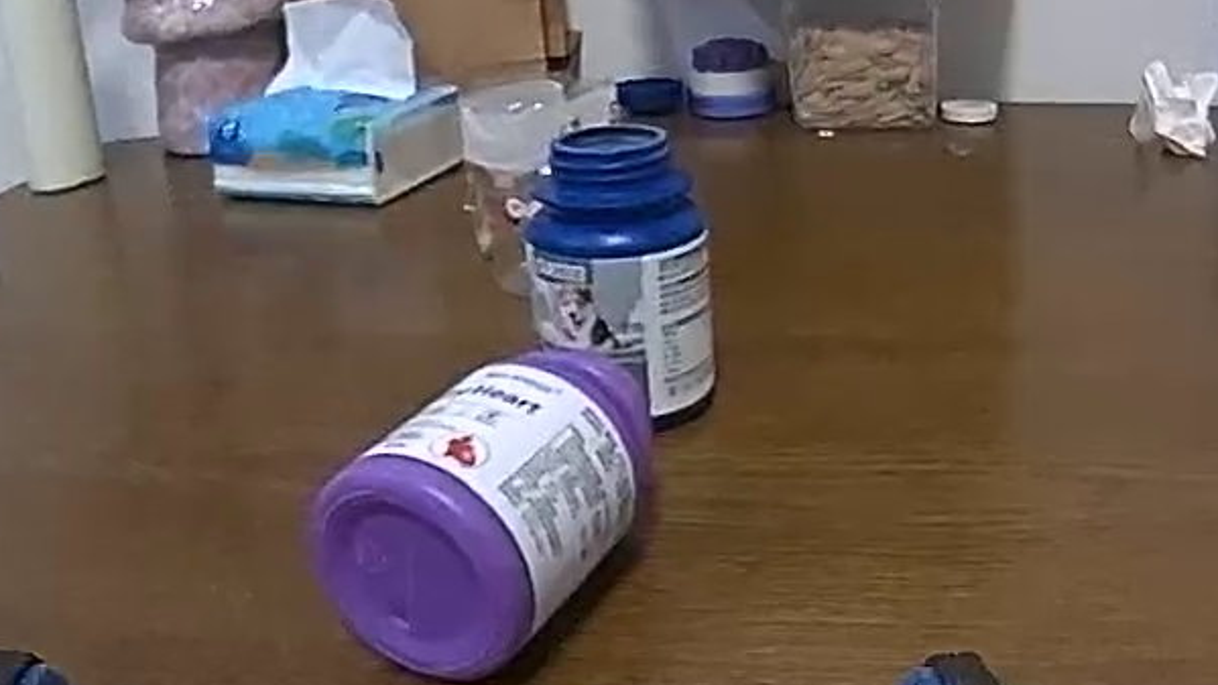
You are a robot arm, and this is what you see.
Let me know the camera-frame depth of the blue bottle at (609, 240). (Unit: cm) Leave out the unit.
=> 40.8
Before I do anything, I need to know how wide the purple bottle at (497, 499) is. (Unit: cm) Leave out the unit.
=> 6.0
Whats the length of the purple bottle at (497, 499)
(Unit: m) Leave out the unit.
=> 0.101
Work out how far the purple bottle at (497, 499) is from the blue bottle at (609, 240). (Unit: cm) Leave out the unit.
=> 13.7
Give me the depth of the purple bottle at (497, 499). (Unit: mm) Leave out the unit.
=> 295
